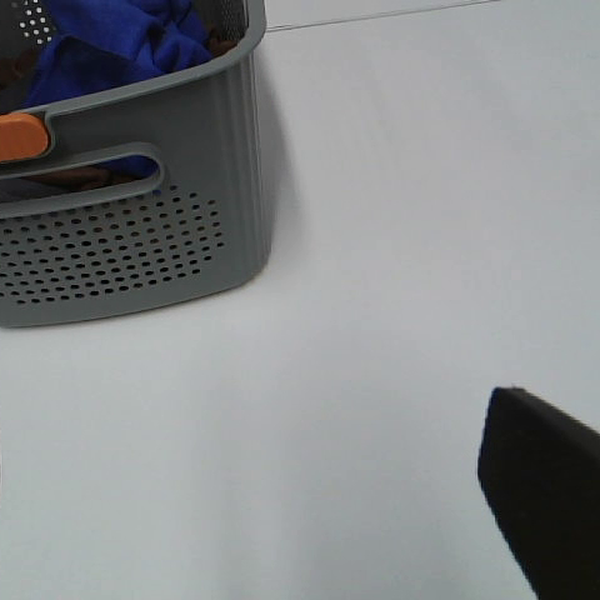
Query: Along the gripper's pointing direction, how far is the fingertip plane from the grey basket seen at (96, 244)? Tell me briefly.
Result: 26.8 centimetres or so.
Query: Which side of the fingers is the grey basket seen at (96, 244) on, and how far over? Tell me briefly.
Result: Approximately 8.5 centimetres left.
